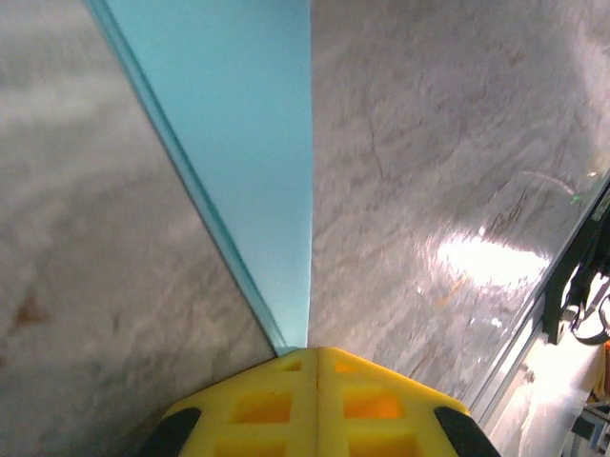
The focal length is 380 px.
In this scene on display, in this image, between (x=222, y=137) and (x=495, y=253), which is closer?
(x=222, y=137)

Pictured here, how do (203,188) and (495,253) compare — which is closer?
(203,188)

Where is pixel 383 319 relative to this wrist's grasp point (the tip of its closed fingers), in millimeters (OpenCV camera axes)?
(21, -8, 21)

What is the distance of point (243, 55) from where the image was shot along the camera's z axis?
0.061 meters

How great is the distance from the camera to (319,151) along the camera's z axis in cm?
7.8

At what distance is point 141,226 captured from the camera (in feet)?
0.187

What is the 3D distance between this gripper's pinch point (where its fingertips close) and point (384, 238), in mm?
39

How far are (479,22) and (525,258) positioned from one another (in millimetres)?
135

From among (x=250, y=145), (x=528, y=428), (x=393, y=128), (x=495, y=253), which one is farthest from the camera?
(x=528, y=428)

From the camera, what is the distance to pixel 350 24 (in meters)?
0.074

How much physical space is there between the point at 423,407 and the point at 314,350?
1.18 inches

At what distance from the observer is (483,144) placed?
12.9 cm

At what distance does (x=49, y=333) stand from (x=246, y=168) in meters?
0.039

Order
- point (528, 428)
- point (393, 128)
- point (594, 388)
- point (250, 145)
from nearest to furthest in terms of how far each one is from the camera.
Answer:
point (250, 145) < point (393, 128) < point (528, 428) < point (594, 388)

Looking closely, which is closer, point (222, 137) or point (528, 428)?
point (222, 137)

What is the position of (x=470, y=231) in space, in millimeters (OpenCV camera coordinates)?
(60, 1, 140)

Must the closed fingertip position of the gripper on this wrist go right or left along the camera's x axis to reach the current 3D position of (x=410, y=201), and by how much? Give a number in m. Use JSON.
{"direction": "right", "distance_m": 0.027}

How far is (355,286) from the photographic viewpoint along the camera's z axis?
99 mm

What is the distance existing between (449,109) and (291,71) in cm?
6.0

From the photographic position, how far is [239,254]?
71mm

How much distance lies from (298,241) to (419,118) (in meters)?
0.049

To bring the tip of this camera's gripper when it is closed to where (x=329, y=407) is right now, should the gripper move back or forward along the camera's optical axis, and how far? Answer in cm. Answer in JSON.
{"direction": "back", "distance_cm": 2.9}

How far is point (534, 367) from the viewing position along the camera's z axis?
0.287 metres

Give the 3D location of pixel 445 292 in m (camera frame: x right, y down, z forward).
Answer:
(0.051, 0.024, 0.139)

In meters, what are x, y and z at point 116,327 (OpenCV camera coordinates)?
(-0.030, 0.015, 0.058)

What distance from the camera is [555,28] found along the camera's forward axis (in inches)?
5.71
